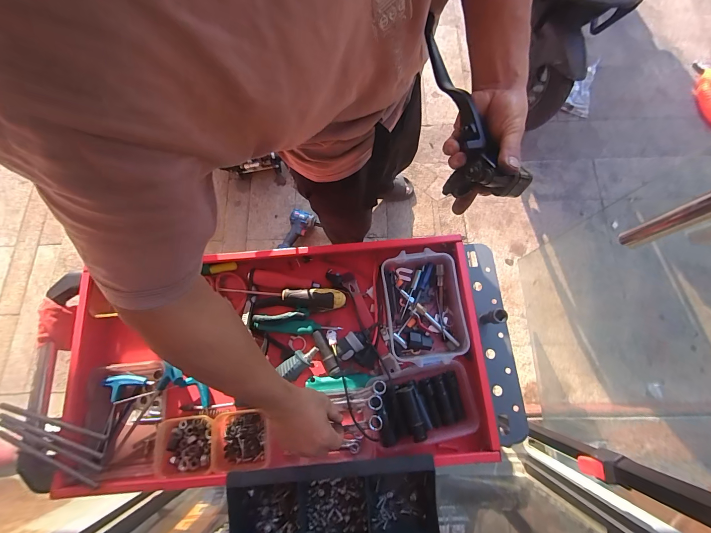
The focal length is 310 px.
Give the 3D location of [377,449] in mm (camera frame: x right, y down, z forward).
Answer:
(33, 276, 466)

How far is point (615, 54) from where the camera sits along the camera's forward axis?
1.429 m

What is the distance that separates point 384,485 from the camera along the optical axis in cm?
48.8

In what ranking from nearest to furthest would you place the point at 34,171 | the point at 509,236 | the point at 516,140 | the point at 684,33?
the point at 34,171 → the point at 516,140 → the point at 509,236 → the point at 684,33

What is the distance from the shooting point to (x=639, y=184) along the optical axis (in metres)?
1.246

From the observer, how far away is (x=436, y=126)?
1.375 m

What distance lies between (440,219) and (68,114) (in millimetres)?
1253

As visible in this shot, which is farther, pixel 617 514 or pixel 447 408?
pixel 617 514

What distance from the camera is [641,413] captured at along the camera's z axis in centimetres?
104.6

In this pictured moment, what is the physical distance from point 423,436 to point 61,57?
539mm

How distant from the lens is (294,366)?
51.3cm

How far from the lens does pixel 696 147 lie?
1.267 metres

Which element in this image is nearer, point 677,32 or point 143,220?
point 143,220

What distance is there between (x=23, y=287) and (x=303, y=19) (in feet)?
5.099

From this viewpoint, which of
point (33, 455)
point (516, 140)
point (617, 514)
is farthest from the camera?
point (617, 514)

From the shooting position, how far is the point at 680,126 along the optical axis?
1.303 meters

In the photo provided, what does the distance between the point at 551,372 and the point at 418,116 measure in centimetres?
98.7

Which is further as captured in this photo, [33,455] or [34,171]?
[33,455]

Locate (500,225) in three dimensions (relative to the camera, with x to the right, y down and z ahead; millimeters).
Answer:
(593, -168, 1269)

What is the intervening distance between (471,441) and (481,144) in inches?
17.59

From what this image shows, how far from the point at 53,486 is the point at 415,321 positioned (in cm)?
58.8

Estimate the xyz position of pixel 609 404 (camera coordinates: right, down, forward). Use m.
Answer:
(0.890, 0.482, 1.084)

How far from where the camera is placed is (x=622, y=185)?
4.172 ft
